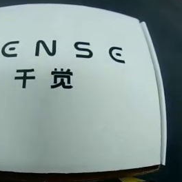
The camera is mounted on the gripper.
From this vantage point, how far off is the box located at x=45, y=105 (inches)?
3.4
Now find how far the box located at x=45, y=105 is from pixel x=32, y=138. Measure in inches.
0.9
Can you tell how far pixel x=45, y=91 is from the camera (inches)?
3.5
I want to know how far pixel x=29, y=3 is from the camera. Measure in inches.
6.5
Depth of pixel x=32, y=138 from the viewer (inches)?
3.1
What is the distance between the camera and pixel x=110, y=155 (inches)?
3.5
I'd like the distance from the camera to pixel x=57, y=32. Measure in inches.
4.2
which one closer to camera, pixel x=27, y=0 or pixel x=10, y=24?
pixel x=10, y=24
